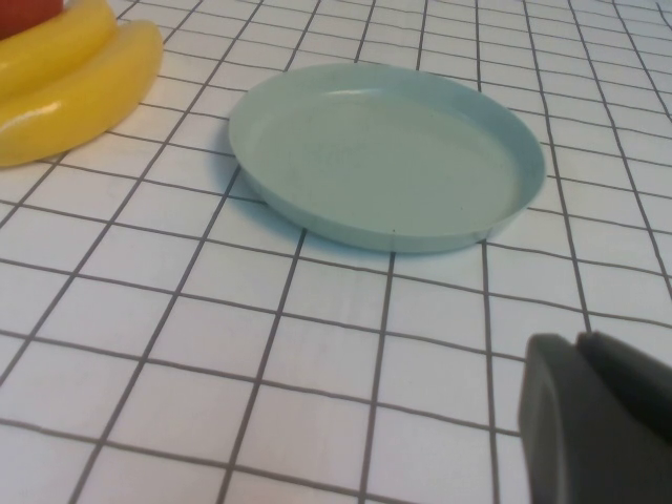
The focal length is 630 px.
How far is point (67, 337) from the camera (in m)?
0.284
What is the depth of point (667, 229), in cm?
38.6
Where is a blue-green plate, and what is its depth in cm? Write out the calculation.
Location: (383, 159)
Opposite edges: (228, 127), (540, 189)
Apparent size = sqrt((540 - 228)^2 + (189 - 127)^2) = 318 px
Real size ≈ 18.8 cm
Distance from the camera = focal length * real size / apparent size = 630 * 18.8 / 318 = 37.2 cm
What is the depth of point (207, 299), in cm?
30.9
